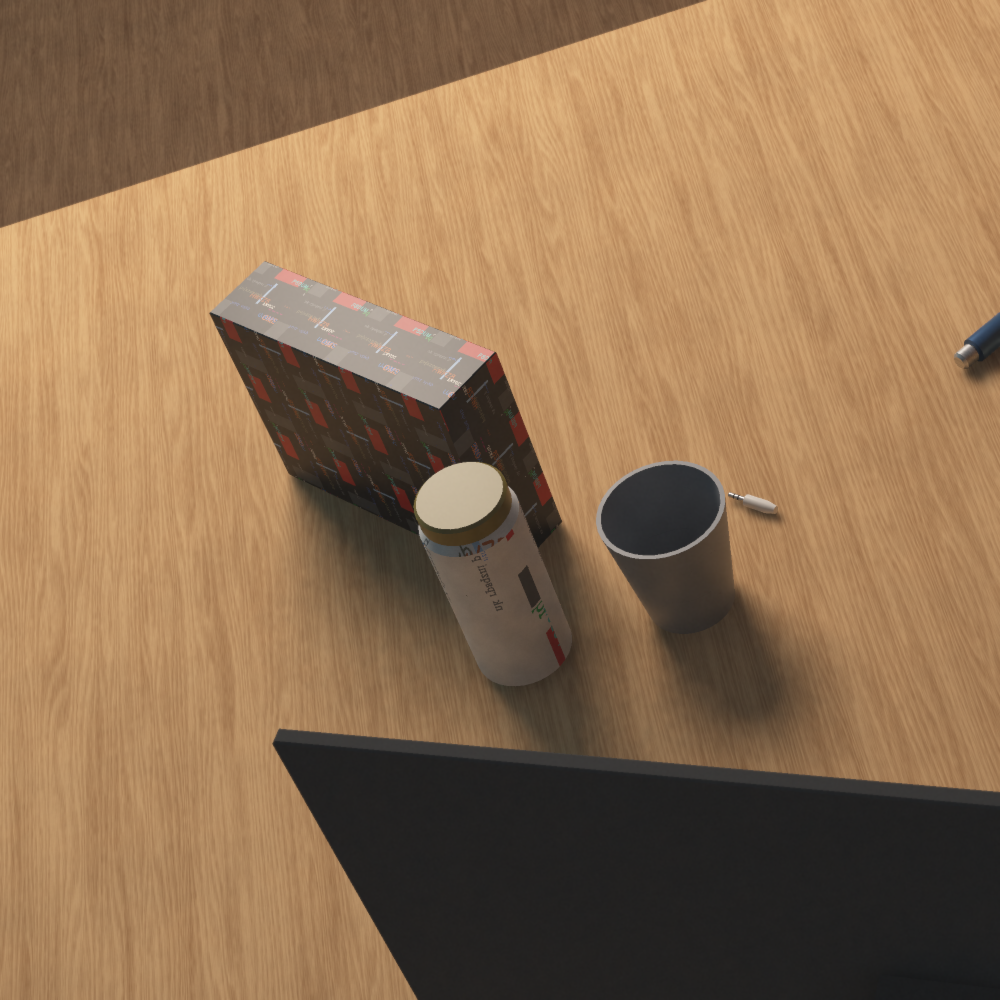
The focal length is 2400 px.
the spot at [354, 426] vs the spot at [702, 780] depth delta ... 2.2 feet
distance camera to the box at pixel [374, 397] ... 5.0 feet
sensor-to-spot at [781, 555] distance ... 5.1 feet
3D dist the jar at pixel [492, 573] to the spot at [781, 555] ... 0.7 feet
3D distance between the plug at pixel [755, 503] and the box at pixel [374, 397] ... 0.8 feet
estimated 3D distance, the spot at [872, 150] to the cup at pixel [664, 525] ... 1.4 feet
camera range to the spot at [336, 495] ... 5.6 feet
